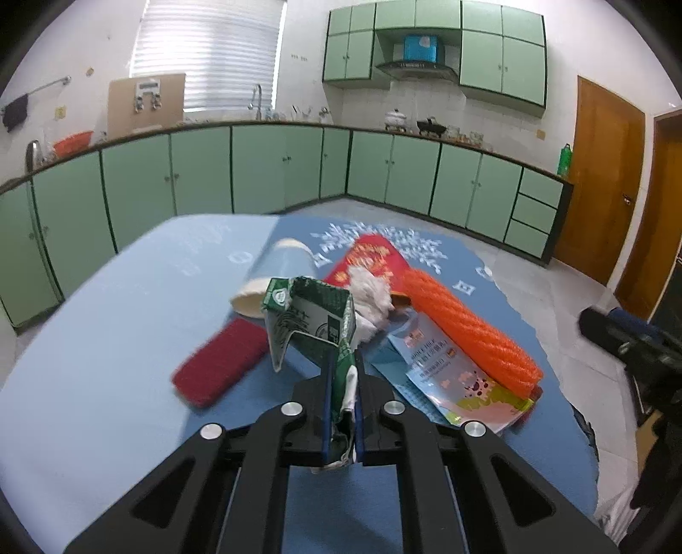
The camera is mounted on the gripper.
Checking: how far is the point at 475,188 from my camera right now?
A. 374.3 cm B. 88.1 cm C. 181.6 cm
C
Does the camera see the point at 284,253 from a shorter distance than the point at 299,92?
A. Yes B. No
A
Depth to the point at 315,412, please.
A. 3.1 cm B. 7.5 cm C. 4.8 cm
B
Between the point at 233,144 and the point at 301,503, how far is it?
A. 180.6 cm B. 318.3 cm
A
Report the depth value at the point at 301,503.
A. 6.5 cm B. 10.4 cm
B
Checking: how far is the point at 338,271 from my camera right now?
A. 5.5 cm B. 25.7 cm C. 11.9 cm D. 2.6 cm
B
